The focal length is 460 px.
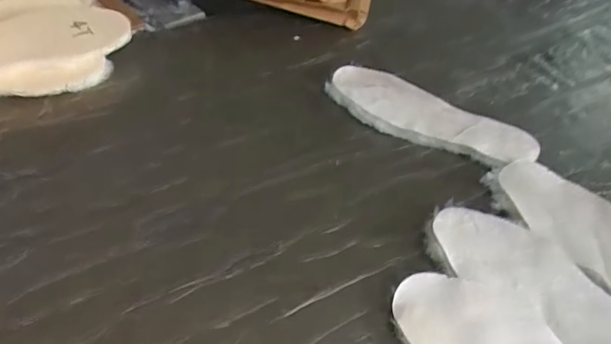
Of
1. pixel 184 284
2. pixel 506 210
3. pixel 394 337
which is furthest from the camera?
pixel 506 210

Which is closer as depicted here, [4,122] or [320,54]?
[4,122]

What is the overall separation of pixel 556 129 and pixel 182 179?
45.1 cm

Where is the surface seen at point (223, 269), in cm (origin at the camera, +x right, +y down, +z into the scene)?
(-7.4, 8.7, 41.2)

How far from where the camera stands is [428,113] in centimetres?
55.4

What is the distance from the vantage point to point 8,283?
39.3 cm

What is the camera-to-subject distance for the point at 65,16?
25.26 inches

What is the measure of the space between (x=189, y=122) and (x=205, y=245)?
20.0 cm

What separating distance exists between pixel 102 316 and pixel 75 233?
3.96 inches

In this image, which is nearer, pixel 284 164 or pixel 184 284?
pixel 184 284

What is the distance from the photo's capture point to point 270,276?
0.409 meters

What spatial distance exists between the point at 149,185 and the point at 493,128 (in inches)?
15.38

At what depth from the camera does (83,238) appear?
0.432 meters

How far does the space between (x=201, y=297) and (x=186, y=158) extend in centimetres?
17.9

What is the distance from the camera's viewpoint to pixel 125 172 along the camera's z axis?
0.499 meters

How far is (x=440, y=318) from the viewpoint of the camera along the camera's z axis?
14.27 inches

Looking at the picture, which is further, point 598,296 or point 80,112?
point 80,112

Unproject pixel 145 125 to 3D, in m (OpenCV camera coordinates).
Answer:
(-0.196, -0.057, 0.561)

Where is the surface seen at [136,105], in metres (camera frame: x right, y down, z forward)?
(-0.218, -0.086, 0.593)

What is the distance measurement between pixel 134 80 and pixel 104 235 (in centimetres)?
27.4

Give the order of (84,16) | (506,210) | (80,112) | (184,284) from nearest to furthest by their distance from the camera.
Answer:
(184,284)
(506,210)
(80,112)
(84,16)

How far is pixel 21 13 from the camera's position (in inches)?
25.20

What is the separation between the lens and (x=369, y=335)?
1.215 ft
